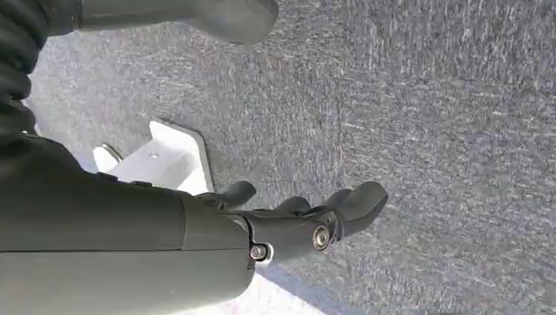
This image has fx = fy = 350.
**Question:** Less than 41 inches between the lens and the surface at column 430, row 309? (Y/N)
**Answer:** Y

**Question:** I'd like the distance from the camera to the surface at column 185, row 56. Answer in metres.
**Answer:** 0.925 metres

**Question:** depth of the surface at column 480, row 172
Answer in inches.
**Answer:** 21.3 inches

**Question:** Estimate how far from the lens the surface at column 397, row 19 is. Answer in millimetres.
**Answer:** 529 millimetres

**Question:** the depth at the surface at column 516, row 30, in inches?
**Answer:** 17.2 inches

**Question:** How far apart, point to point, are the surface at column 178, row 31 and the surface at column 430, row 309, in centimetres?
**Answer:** 87.9 centimetres

